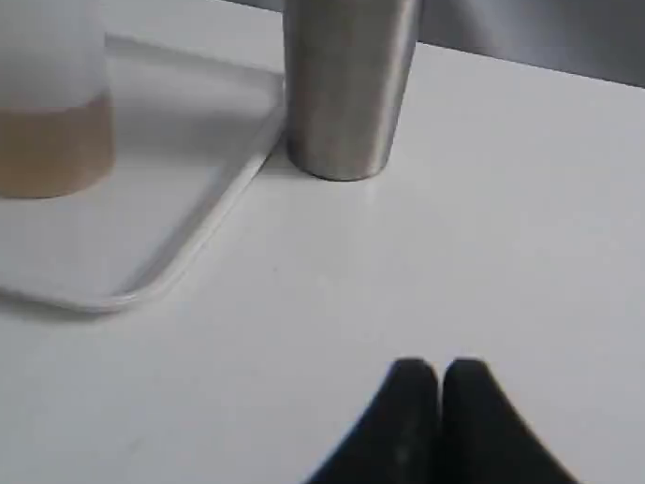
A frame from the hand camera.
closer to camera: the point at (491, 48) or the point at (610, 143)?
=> the point at (610, 143)
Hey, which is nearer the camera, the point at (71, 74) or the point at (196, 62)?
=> the point at (71, 74)
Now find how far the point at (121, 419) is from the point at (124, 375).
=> about 2.5 centimeters
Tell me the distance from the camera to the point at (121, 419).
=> about 33.9 centimeters
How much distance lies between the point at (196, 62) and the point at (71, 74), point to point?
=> about 19.6 centimeters
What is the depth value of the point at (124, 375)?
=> about 35.9 centimeters
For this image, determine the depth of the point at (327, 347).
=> about 38.3 centimeters
